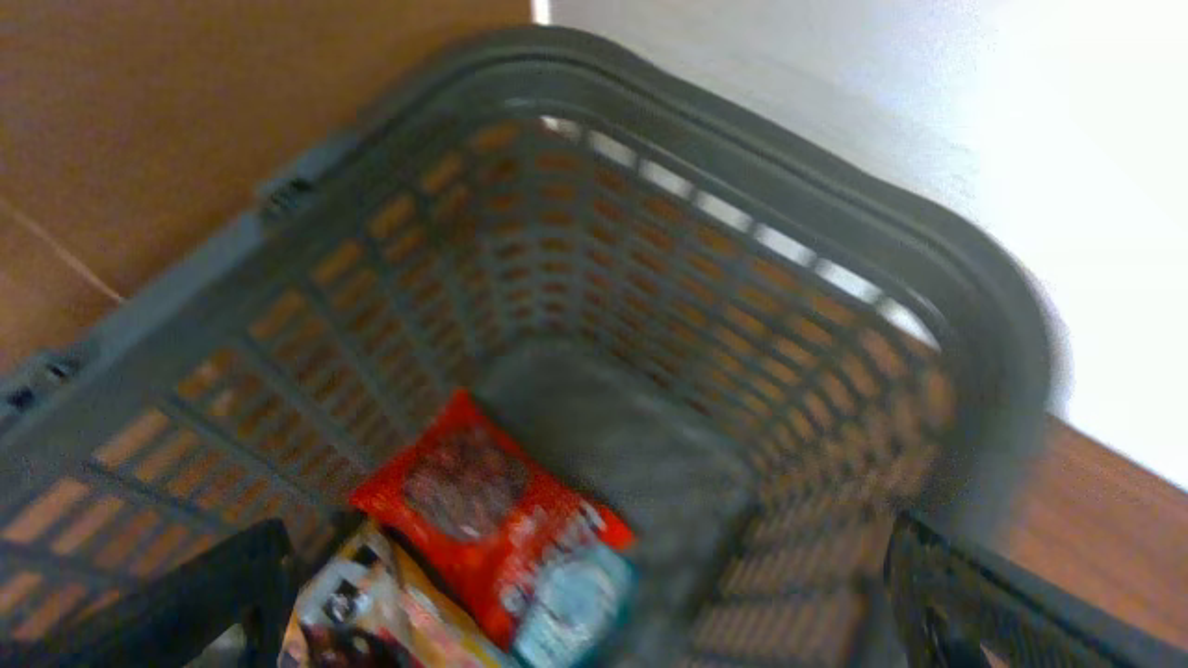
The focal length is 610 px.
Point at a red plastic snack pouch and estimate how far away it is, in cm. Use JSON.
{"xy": [489, 516], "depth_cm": 40.6}
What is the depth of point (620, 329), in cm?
45.2
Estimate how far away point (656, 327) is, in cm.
42.2
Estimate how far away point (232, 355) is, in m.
0.27
